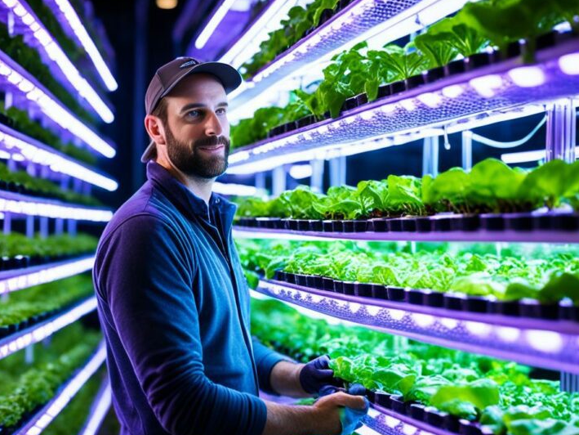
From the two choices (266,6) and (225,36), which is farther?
(225,36)

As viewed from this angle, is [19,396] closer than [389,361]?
No

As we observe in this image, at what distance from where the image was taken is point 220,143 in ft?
8.69

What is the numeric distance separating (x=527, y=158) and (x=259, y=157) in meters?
1.70

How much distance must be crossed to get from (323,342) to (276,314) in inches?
63.3

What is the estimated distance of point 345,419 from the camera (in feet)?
7.51

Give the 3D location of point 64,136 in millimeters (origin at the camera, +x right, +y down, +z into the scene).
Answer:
(-2944, -1065, 8805)

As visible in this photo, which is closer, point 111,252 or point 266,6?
point 111,252

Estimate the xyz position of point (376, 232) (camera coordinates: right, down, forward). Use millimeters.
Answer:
(328, 57, 2537)

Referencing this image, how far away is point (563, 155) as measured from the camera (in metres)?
2.37

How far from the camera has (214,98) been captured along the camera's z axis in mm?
2692

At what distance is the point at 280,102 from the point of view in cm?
509

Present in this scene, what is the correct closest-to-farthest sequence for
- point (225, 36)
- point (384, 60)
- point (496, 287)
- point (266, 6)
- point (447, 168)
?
point (496, 287) < point (384, 60) < point (266, 6) < point (447, 168) < point (225, 36)

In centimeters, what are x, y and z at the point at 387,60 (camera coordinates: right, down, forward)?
(38, -61, 260)

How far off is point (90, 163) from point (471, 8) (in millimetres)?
7685

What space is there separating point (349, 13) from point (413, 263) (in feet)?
3.48

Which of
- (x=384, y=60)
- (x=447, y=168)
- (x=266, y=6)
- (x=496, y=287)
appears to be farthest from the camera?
(x=447, y=168)

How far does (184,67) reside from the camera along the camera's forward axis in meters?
2.68

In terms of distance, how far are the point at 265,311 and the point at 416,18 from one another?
124 inches

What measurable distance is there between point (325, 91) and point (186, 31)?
21.3 feet

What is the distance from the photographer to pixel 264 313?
528cm

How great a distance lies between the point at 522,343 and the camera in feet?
5.74

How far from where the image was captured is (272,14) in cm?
370
